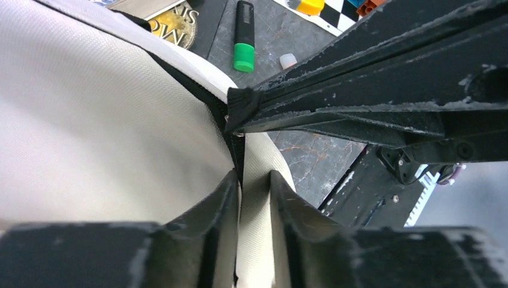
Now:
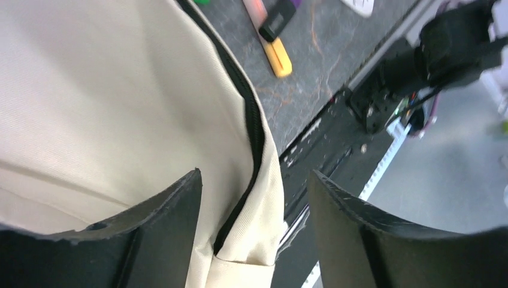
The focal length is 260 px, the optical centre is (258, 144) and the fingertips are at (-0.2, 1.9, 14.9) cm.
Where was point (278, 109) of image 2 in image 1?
[314, 164]
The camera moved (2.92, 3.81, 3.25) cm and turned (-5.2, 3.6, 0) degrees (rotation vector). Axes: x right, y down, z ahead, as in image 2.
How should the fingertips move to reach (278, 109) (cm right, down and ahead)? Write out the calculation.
Same point in image 1: (314, 164)
Lens distortion: small
With the camera's turn undone = (314, 164) rotated by (5.2, -3.6, 0) degrees = (297, 140)
Disparity in y = 140 − 109 = 31 px
Pixels from centre = 140 − 144 = -4 px
Depth = (focal length × move down − pixels from centre × move ahead) / disparity = (260 × 3.81 − (-4) × 3.25) / 31 = (990.6 − (-13)) / 31 = 1003.6 / 31 = 32.4 cm
Right of the camera = (x − centre x) × depth / focal length = (278 − 258) × 32.4 / 260 = 2.5 cm
Down from the camera = (y − centre y) × depth / focal length = (109 − 144) × 32.4 / 260 = -4.4 cm
From the fingertips = (right, down, depth) − fingertips = (2.5, -4.4, 32.4) − (-0.2, 1.9, 14.9) = (2.7, -6.3, 17.5) cm
Between the fingers? no
